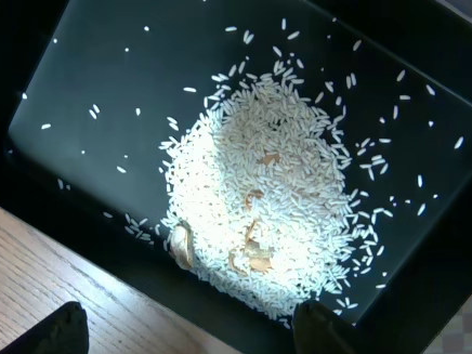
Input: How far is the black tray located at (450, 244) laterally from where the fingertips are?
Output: Looks like 0.146 m right.
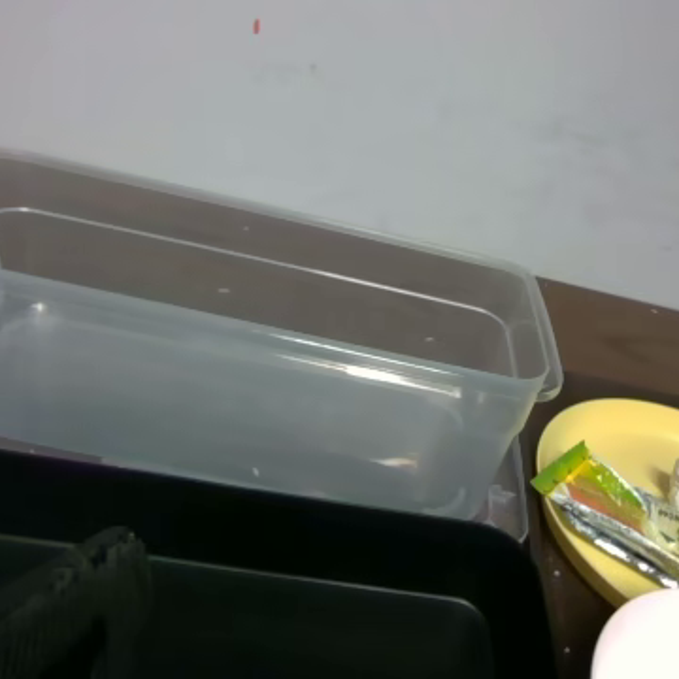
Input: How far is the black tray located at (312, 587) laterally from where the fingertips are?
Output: Looks like 0.047 m left.
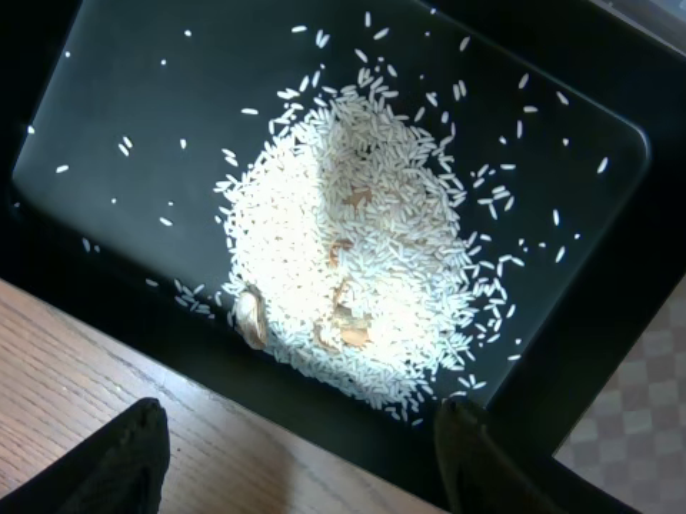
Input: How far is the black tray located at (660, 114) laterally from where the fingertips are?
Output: Looks like 0.145 m right.
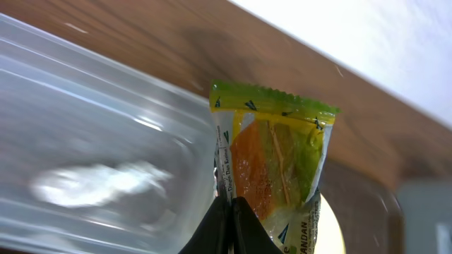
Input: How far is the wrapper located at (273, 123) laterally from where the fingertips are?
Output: Looks like 0.024 m right.
